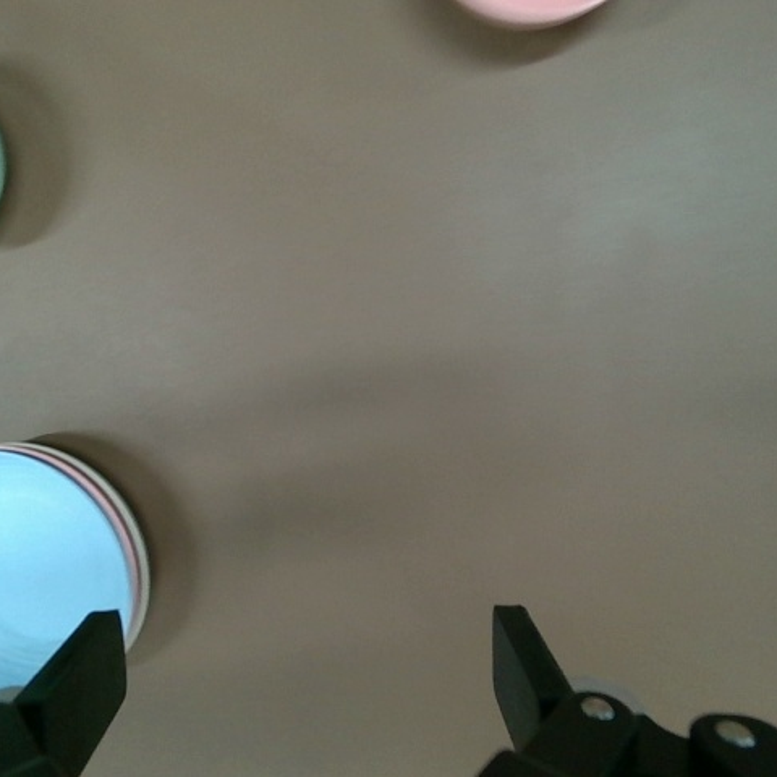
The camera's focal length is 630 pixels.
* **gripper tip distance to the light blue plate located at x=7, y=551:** 398 mm.
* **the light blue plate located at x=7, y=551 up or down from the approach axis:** Down.
